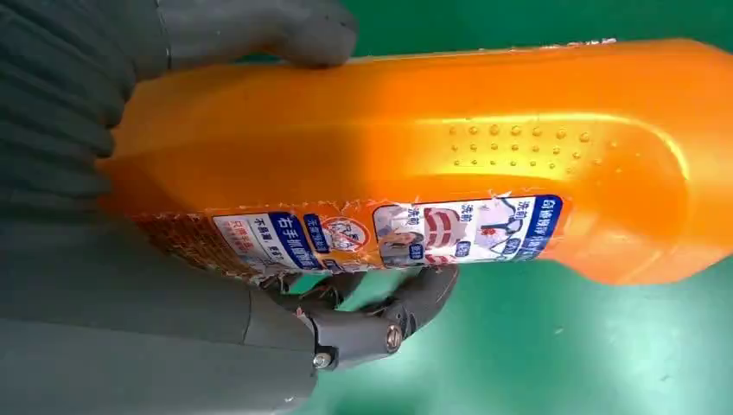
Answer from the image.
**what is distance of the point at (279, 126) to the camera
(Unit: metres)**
0.106 metres.

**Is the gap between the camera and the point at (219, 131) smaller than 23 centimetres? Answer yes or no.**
Yes.

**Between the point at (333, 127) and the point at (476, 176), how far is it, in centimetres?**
4.3 centimetres.

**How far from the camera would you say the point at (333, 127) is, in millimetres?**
105 millimetres.

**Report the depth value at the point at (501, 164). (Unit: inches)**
4.2 inches.

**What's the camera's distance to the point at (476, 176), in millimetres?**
107 millimetres.

